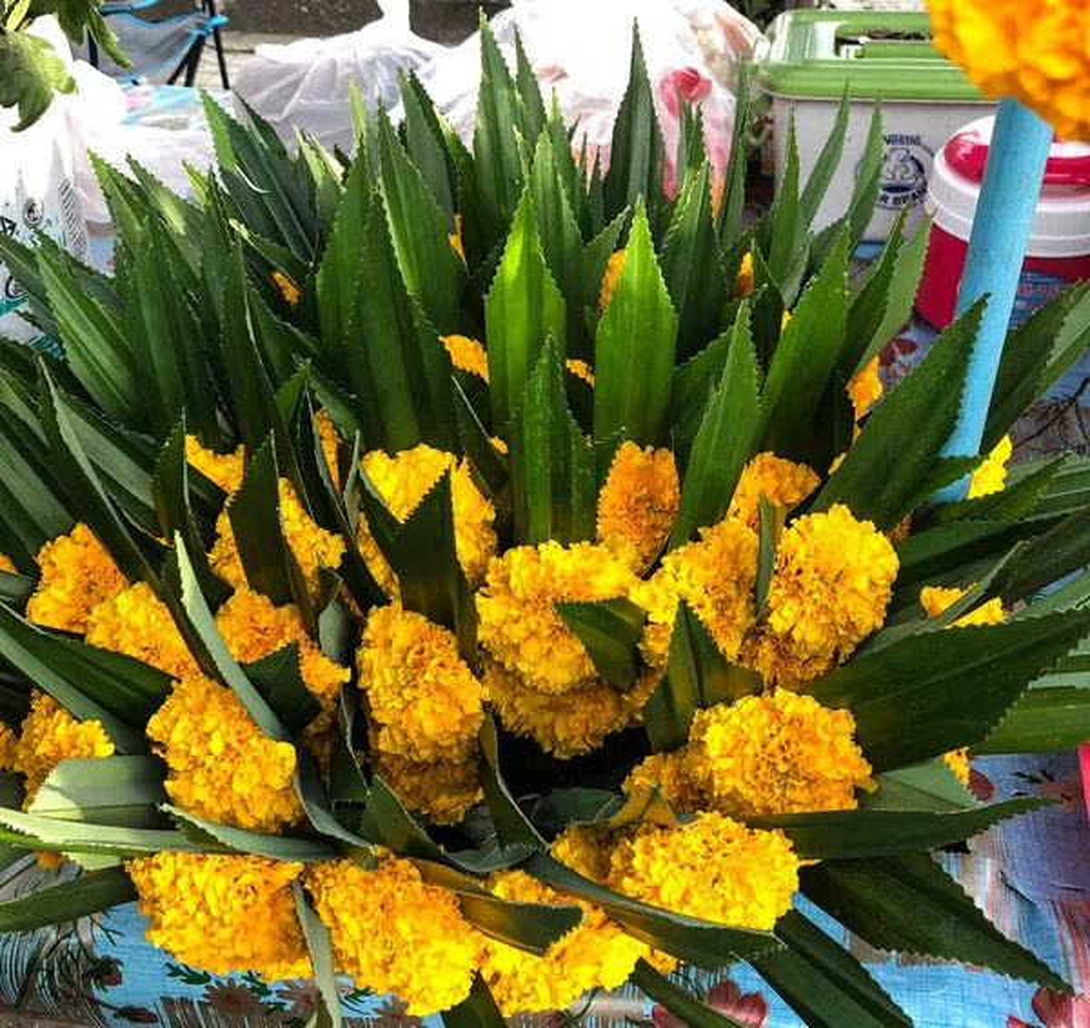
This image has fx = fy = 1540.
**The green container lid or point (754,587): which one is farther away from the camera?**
green container lid

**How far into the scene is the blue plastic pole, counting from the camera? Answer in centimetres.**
80.2

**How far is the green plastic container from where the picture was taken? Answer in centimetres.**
139.3

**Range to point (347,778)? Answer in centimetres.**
86.1

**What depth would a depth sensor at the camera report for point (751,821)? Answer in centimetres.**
82.5

